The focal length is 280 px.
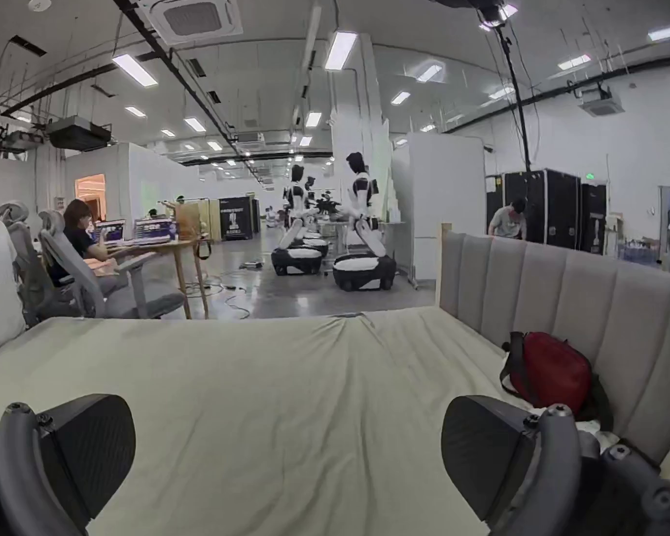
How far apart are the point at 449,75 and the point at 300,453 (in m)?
8.62

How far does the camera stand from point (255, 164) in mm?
7377

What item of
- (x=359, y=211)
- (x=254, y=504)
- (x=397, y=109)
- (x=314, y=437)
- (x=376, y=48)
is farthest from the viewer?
(x=397, y=109)

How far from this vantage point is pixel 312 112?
621.8cm

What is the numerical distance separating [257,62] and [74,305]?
22.912ft

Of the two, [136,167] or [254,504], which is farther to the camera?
[136,167]

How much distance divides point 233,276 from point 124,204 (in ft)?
14.16

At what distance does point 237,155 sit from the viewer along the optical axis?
23.711 ft

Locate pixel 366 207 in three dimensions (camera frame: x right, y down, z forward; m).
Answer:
(0.355, -0.652, 2.963)

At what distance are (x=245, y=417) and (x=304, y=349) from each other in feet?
1.17

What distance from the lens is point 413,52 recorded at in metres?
5.65

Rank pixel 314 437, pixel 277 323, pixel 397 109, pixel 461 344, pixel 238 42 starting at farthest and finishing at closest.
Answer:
pixel 397 109 → pixel 238 42 → pixel 277 323 → pixel 461 344 → pixel 314 437

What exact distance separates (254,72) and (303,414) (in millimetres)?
7703

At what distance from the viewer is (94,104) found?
14.462 ft

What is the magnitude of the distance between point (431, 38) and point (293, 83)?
3861mm

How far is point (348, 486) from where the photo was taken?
0.39 m

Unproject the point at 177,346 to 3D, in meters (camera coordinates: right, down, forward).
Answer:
(-0.545, 0.284, 0.839)

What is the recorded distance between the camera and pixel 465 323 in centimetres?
102.3

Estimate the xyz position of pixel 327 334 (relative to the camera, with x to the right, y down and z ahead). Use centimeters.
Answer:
(-2.4, 24.3, 99.1)

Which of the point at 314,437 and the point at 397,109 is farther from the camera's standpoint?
the point at 397,109

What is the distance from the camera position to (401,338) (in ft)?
3.10

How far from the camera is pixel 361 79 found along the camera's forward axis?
208.95 inches

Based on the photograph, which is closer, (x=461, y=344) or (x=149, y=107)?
(x=461, y=344)
